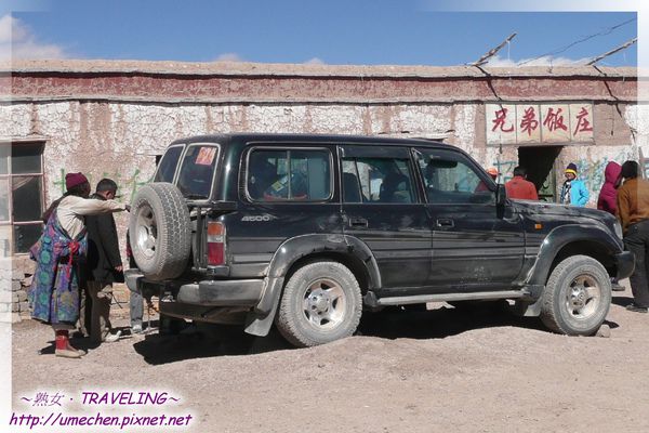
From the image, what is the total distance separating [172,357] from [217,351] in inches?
16.5

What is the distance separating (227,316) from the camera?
724 centimetres

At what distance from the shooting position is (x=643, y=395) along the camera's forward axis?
608 centimetres

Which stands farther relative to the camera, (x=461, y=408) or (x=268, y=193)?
(x=268, y=193)

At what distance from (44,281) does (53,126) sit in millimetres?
5210

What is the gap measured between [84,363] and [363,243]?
2.72 meters

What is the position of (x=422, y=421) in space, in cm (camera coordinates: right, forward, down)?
(63, 540, 133)

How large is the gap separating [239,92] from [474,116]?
13.8 feet

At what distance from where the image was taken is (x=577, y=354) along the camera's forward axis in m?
7.38

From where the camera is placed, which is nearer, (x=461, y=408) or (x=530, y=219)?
(x=461, y=408)

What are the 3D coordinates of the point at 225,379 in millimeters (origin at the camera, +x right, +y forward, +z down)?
(-764, 6434, 1256)

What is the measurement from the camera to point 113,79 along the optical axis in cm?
1262

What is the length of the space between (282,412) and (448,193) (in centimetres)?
313

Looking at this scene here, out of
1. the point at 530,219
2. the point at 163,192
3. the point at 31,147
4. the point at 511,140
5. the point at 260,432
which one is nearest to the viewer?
the point at 260,432

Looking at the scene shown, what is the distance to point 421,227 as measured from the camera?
760 cm

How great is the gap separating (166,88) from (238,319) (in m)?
6.52

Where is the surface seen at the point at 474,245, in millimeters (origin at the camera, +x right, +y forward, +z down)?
(1410, 7848, 270)

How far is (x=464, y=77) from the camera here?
14.6m

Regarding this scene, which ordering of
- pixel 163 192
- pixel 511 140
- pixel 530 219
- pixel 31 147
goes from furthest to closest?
1. pixel 511 140
2. pixel 31 147
3. pixel 530 219
4. pixel 163 192

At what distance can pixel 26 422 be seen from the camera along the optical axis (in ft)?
18.5

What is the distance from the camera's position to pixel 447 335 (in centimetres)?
837

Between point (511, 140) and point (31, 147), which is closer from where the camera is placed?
point (31, 147)

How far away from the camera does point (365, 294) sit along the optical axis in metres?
7.54
